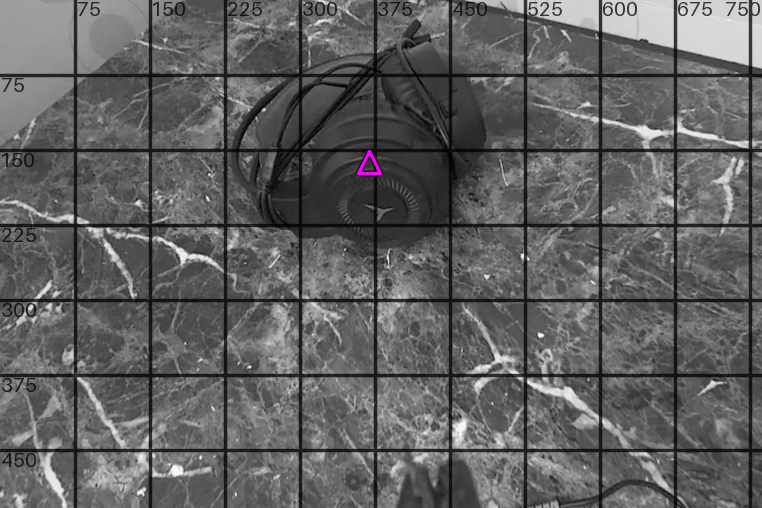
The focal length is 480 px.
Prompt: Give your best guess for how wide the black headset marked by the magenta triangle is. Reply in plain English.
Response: It's about 17.4 cm across.

